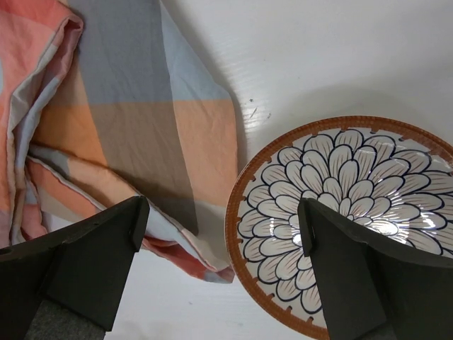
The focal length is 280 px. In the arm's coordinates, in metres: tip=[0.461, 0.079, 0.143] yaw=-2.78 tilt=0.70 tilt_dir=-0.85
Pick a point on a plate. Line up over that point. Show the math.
Plate: at (340, 184)
Spot straight below the gripper: (257, 167)
Offset right in the image ≈ 0.069 m
Offset up in the image ≈ -0.019 m
Image right, in the arm's axes = (cos(yaw), sin(yaw)) = (cos(-2.78), sin(-2.78)) = (-0.935, -0.354)
Image up, in the arm's axes = (-sin(yaw), cos(yaw)) = (0.354, -0.935)
Move = offset right × image right + offset up × image up = 0.069 × (-0.935, -0.354) + (-0.019) × (0.354, -0.935) = (-0.071, -0.007) m
Target = tip + move = (0.461, 0.079) + (-0.071, -0.007) = (0.390, 0.072) m
Length of the move = √((-0.071)² + (-0.007)²) = 0.071 m
Lined up to begin with (within 0.02 m)? 0.071 ≥ 0.02, so no
